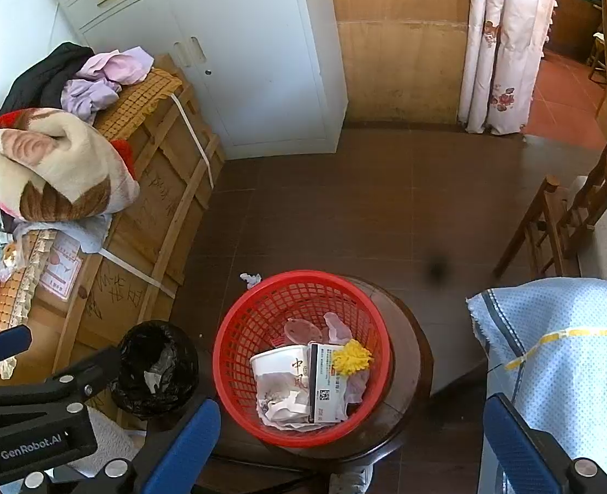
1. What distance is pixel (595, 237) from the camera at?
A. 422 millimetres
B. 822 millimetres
A
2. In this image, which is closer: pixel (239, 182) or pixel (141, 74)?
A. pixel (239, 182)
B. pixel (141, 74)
B
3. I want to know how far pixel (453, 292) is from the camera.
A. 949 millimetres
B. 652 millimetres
A
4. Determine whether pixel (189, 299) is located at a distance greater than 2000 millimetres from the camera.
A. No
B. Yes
A
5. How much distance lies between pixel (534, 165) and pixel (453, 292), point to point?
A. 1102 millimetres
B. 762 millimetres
B
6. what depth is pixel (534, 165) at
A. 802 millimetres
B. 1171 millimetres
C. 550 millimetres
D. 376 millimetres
B
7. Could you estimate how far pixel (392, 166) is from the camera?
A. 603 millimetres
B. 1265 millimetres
B
